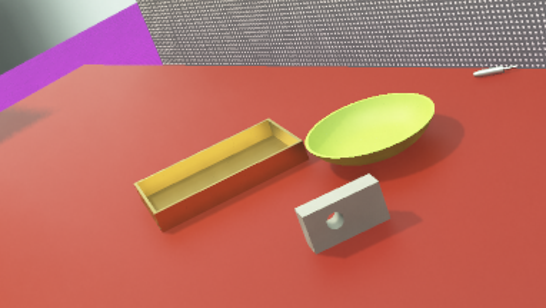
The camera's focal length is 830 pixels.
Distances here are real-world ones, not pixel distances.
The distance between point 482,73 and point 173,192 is 38cm.
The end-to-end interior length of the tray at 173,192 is 17cm.
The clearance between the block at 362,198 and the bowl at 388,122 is 6cm.
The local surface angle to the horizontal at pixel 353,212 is 90 deg.
